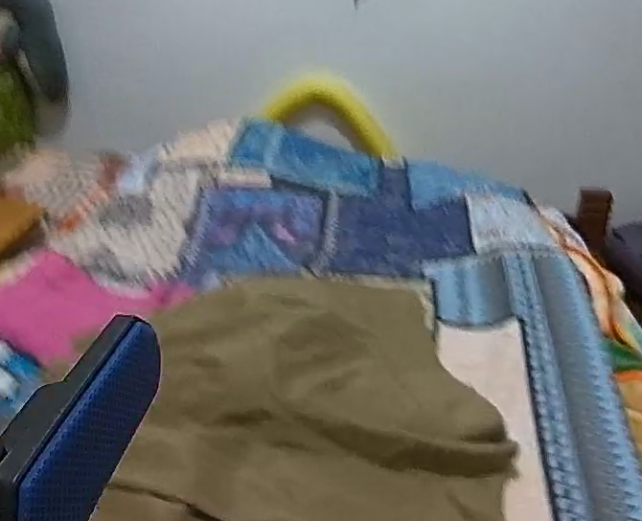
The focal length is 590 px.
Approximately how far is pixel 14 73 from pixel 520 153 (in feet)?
5.290

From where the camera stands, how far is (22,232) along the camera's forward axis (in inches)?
35.91

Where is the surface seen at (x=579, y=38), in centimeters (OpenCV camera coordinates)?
(73.5, -62.4, 148.8)

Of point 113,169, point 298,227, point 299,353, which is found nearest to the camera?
point 299,353

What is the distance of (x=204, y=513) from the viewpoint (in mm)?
335

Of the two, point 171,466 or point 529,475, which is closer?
point 171,466

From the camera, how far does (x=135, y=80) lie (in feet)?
5.691

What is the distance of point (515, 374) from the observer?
544 mm

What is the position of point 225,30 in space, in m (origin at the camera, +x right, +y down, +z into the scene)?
(-0.294, -0.663, 1.629)

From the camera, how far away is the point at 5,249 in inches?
34.25

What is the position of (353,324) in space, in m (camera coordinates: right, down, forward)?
(0.030, 0.062, 0.577)

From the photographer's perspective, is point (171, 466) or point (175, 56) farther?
point (175, 56)

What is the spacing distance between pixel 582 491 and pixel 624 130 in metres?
1.493

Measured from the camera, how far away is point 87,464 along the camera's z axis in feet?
0.311

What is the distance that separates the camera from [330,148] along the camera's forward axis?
1015mm

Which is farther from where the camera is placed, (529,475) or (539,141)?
(539,141)

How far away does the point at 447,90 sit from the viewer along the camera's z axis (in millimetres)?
1619

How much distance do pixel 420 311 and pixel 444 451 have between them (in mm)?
221

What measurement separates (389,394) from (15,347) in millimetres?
425

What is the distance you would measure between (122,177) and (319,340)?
61.7 centimetres

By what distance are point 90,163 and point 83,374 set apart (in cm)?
122.3

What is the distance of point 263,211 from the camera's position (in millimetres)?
863

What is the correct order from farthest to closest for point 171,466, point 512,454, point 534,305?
point 534,305 > point 512,454 > point 171,466
